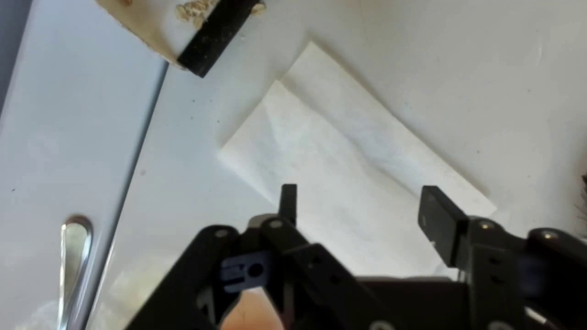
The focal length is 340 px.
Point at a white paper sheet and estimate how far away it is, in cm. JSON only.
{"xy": [317, 79], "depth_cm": 21.5}
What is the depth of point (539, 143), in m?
0.229
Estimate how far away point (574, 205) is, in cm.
23.6
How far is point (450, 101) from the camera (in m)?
0.222
